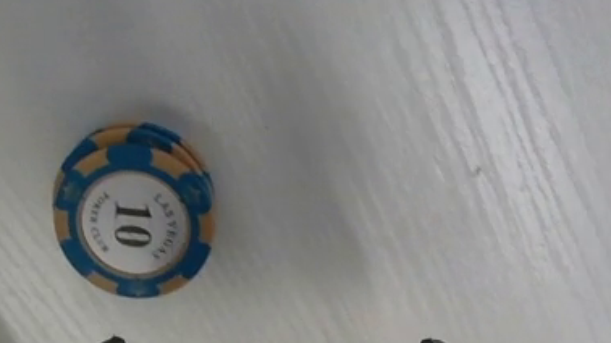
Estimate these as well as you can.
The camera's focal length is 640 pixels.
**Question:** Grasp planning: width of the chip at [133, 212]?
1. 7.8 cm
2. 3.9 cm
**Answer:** 2

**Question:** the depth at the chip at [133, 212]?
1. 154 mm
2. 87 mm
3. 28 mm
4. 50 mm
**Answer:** 1

